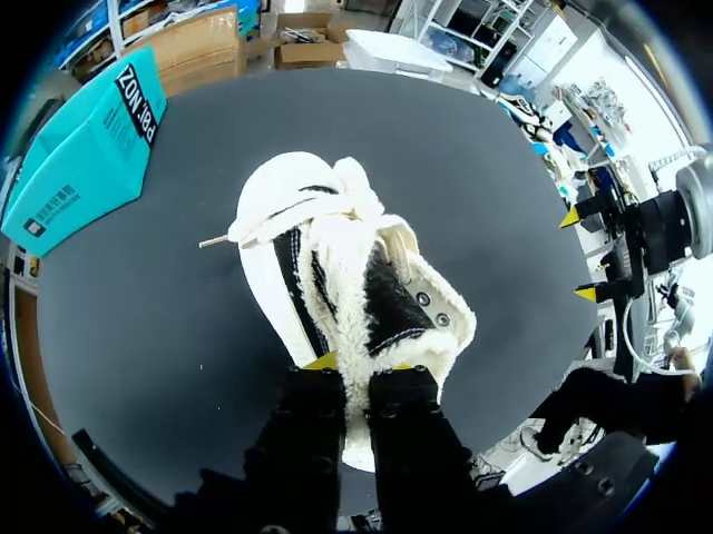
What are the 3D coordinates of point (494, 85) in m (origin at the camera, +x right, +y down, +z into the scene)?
(1.894, -2.474, 2.182)

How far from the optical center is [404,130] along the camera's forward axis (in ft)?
1.07

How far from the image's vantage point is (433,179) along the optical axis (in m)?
0.30

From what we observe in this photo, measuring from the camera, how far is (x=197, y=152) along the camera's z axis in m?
0.24

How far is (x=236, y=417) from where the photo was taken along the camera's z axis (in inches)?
6.54

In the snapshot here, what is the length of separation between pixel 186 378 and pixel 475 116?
0.67 metres

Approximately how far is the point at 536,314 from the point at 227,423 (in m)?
0.42

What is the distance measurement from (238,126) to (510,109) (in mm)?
1273

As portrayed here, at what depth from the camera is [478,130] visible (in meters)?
0.39

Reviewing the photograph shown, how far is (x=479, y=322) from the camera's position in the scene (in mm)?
252

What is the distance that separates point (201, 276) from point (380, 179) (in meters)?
0.23

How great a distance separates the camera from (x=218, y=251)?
0.693 feet

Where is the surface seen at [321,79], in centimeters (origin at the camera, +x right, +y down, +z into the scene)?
(-6.9, -33.5, 33.4)

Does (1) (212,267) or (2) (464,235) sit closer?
(1) (212,267)

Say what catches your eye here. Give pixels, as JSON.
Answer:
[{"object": "shoebox", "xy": [78, 167]}, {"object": "laces", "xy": [292, 218]}, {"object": "fleecy tongue", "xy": [354, 279]}]

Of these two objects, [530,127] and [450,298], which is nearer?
[450,298]

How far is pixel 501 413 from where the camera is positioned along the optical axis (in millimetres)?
221

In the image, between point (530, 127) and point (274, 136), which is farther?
point (530, 127)
